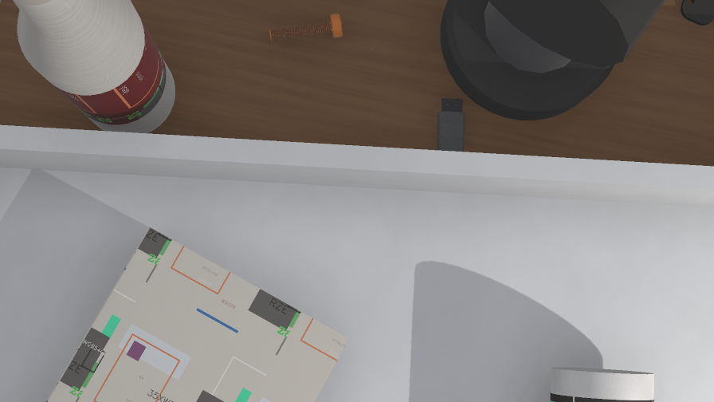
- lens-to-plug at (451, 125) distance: 613 millimetres
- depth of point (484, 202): 613 millimetres
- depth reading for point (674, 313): 610 millimetres
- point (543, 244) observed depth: 612 millimetres
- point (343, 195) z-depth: 610 millimetres
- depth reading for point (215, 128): 614 millimetres
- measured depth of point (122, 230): 600 millimetres
